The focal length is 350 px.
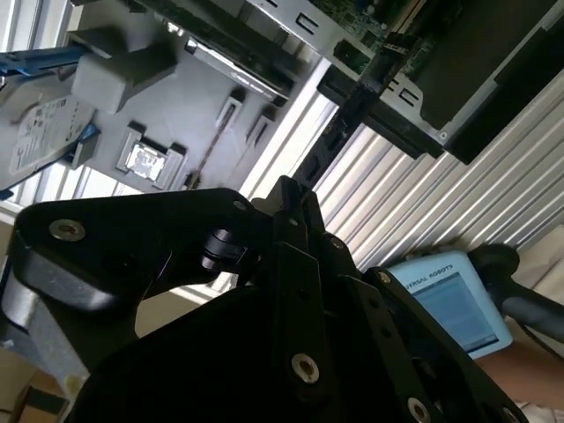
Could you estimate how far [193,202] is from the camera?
10.1 cm

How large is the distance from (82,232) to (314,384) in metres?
0.056

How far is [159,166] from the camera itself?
37.6 centimetres

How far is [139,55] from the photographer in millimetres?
290

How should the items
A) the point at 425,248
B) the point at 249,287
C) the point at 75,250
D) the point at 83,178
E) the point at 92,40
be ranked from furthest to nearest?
1. the point at 425,248
2. the point at 83,178
3. the point at 92,40
4. the point at 249,287
5. the point at 75,250

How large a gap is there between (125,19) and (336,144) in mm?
285

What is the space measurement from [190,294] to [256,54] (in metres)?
0.334

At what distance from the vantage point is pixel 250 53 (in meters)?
0.310

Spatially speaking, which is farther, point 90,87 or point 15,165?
point 15,165

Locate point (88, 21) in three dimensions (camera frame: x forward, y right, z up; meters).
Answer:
(0.319, -0.179, 0.176)

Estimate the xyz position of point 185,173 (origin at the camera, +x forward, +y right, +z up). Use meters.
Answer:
(0.390, -0.107, 0.042)

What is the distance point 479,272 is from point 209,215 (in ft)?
1.518

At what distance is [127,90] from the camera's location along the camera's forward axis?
221 millimetres

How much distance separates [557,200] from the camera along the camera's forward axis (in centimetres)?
42.7

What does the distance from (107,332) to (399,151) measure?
1.226ft

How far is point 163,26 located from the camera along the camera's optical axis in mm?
319

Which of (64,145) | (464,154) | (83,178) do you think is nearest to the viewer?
(464,154)

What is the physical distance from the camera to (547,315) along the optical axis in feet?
1.322

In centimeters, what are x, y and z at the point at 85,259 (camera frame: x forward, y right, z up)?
(6.7, -3.8, -0.9)

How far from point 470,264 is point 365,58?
34.3 centimetres

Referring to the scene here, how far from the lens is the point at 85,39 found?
0.295m

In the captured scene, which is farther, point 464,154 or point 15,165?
point 15,165

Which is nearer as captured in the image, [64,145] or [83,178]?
[64,145]
